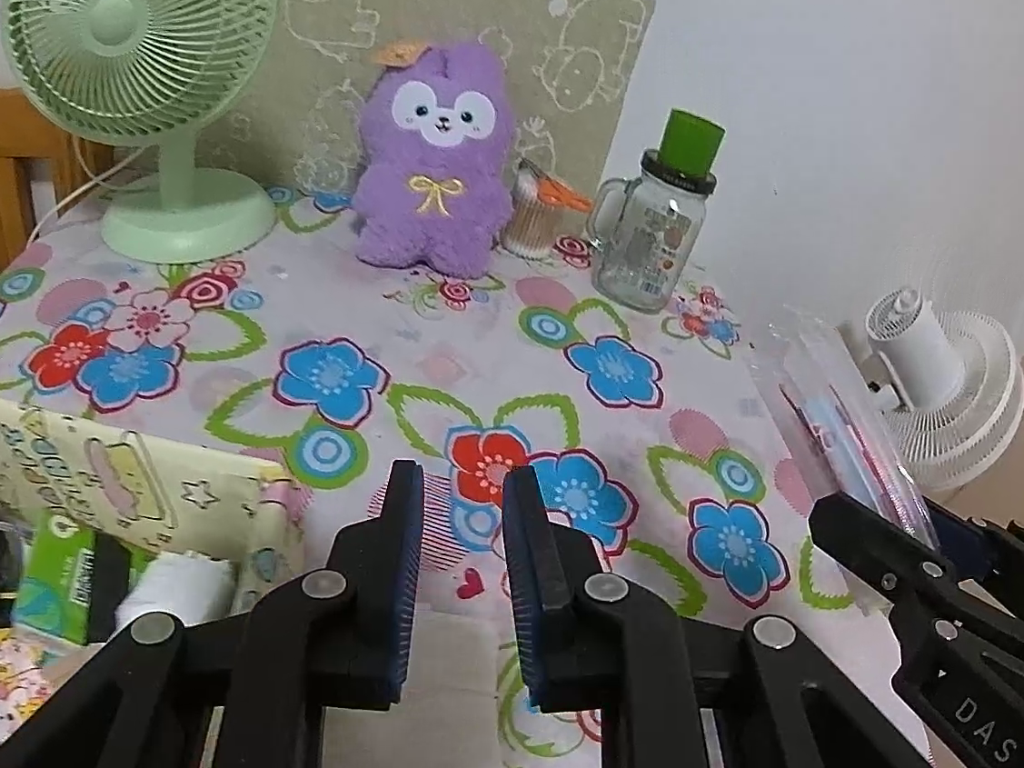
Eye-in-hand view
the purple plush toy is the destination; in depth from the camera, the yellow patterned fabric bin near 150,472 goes farther
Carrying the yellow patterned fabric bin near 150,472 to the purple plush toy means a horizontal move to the right in the frame.
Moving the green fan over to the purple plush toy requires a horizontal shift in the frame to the right.
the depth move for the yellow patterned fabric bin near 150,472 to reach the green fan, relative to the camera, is farther
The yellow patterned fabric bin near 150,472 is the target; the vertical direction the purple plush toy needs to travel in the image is down.
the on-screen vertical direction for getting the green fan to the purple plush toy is down
